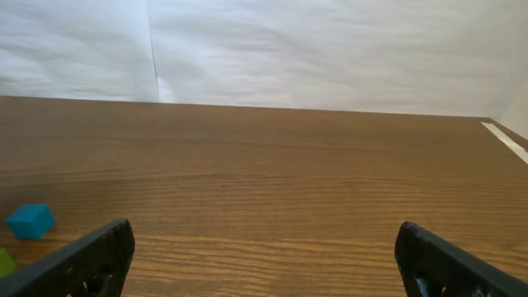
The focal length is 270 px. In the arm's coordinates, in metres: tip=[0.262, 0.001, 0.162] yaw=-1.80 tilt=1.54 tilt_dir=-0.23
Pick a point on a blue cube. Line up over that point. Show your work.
Blue cube: at (30, 220)
Going straight down, the gripper lands: below the picture
Gap right in the picture ≈ -0.246 m
Gap up in the picture ≈ 0.137 m
Picture right, in the arm's axes = (cos(yaw), sin(yaw)) = (cos(-1.80), sin(-1.80)) = (-0.227, -0.974)
Picture up, in the arm's axes = (-sin(yaw), cos(yaw)) = (0.974, -0.227)
Move = gap right × picture right + gap up × picture up = -0.246 × (-0.227, -0.974) + 0.137 × (0.974, -0.227) = (0.189, 0.209) m
Goal = tip + move = (0.262, 0.001) + (0.189, 0.209) = (0.451, 0.210) m
Length of the move = √(0.189² + 0.209²) = 0.282 m
Already lined up (within 0.02 m)? 0.282 ≥ 0.02, so no
